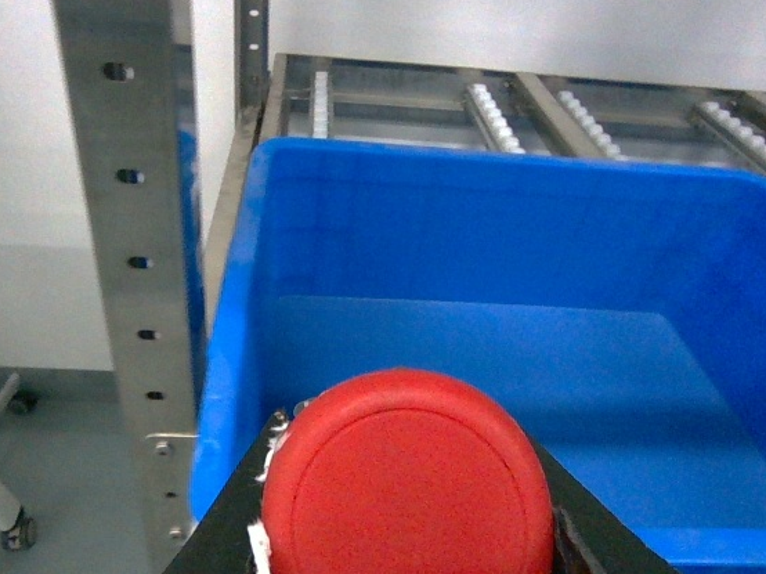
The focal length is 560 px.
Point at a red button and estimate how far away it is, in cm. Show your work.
Pixel: (407, 502)
Endpoints: (263, 494), (549, 494)
Apparent size = 549 - 263 = 286 px
Actual size: about 3.5 cm
Distance from the camera = focal length * actual size / apparent size = 560 * 3.5 / 286 = 6.9 cm
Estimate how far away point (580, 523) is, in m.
0.067
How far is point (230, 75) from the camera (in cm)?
99.5
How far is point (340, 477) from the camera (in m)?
0.067
